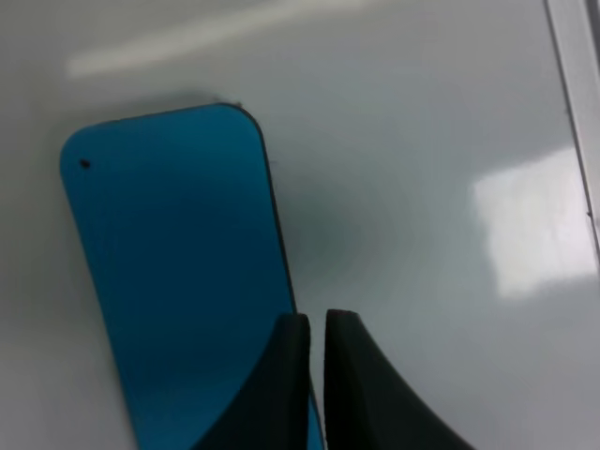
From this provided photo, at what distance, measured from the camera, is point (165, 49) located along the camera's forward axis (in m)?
0.158

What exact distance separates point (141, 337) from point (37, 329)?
0.032 m

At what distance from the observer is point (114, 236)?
16.3cm

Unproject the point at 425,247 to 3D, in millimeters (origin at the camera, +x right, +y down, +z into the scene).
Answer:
(39, 6, 172)

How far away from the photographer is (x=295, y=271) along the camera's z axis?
172 millimetres

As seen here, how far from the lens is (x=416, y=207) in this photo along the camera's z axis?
17.0 cm

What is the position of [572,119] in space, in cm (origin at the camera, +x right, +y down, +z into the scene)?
(8.1, -3.2, 16.7)

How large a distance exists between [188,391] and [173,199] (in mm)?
59

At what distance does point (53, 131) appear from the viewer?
0.528ft

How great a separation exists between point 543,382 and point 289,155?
0.109m

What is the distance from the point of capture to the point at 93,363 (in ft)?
0.571

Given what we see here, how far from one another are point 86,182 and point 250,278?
0.054m

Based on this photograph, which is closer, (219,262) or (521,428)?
(219,262)

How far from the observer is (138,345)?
0.559 ft

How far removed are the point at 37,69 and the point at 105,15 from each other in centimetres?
2.4

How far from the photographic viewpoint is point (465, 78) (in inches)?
6.44

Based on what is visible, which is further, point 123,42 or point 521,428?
point 521,428

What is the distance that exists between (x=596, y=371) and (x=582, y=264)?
0.036 meters

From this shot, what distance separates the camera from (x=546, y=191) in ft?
0.561

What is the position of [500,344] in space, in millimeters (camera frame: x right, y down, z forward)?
(64, 37, 180)
